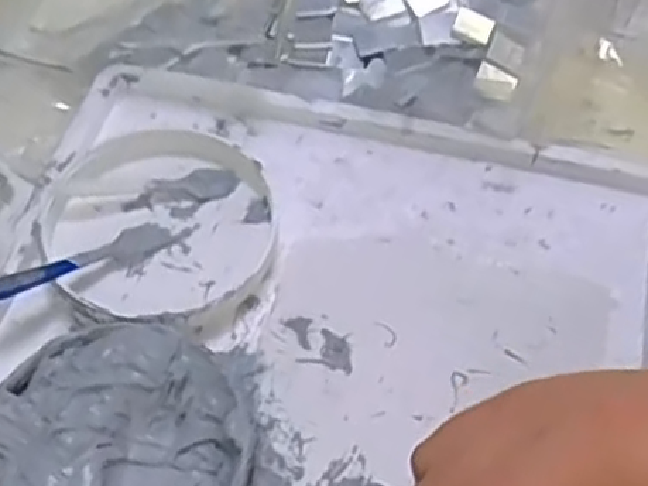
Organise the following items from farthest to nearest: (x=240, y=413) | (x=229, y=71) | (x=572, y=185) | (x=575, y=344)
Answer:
(x=229, y=71) → (x=572, y=185) → (x=575, y=344) → (x=240, y=413)

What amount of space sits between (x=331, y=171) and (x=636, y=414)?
21.6cm

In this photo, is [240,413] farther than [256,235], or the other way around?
[256,235]

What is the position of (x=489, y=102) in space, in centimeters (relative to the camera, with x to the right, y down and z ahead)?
(8.0, -6.8, 43.8)

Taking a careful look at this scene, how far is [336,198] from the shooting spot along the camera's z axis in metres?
0.41

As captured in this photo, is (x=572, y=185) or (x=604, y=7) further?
(x=604, y=7)

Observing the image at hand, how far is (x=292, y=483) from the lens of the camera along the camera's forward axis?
0.33 metres

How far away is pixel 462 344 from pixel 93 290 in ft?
0.50

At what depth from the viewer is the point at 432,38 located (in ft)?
1.52

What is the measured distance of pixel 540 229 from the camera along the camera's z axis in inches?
15.61

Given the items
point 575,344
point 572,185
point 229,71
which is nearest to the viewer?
point 575,344

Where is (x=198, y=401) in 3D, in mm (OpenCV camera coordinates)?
(-47, 60, 341)

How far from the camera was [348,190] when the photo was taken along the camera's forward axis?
0.41 m

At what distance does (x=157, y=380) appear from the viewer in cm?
34.1

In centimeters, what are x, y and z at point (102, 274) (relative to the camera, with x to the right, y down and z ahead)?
(-9.3, 1.3, 37.7)

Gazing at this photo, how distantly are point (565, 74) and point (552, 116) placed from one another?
29mm

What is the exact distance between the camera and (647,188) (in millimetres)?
406

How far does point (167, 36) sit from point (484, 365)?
243mm

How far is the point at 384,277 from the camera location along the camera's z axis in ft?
1.24

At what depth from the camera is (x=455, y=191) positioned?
407mm

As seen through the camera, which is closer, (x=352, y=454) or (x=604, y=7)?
(x=352, y=454)

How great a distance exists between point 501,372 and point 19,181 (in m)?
0.23

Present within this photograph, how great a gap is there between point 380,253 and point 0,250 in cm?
15.9
